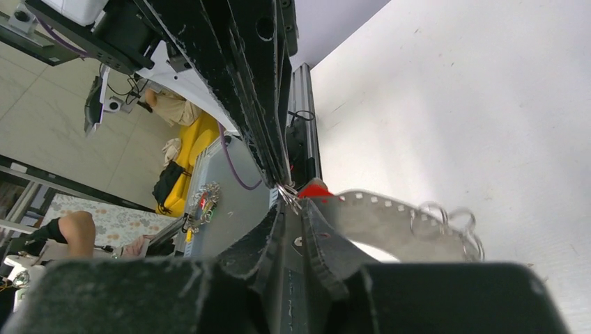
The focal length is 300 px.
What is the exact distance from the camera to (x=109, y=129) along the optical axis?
2.629 metres

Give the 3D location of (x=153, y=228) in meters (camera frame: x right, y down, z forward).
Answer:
(-1.162, 0.483, 2.448)

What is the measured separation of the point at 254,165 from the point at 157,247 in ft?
1.625

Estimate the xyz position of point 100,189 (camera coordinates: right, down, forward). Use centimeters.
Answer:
(-160.2, 16.5, 245.0)

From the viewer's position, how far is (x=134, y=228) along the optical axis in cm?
236.9

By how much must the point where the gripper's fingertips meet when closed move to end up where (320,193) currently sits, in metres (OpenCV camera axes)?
(0.017, -0.003, 0.040)

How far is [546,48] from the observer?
36.3 centimetres

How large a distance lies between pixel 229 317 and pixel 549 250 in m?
0.340

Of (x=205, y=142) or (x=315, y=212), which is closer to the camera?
(x=315, y=212)

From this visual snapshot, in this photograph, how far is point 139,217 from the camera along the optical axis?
2431 millimetres

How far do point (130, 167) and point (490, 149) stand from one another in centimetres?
285.2

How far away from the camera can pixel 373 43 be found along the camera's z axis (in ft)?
2.076

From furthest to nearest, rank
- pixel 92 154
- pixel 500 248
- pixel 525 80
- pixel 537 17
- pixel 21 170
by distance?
pixel 92 154
pixel 21 170
pixel 537 17
pixel 525 80
pixel 500 248

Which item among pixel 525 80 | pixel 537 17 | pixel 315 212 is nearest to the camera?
pixel 315 212

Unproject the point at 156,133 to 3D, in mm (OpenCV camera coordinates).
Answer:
(-1356, -348, 2914)

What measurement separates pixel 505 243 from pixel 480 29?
0.325m

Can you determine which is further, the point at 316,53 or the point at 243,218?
the point at 316,53

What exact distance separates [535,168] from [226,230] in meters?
0.615

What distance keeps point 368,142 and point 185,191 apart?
222.9 cm

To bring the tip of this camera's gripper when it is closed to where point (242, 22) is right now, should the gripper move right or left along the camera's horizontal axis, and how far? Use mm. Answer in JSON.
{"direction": "left", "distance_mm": 21}

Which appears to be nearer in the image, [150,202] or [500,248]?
[500,248]

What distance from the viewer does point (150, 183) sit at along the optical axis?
2718mm

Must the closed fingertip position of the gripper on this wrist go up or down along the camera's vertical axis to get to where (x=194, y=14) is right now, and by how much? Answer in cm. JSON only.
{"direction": "up", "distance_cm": 8.1}

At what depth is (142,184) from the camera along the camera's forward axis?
2.671 meters

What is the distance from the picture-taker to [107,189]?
97.60 inches

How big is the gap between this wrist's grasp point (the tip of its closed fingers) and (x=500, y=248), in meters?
0.270

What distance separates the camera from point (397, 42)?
0.575 m
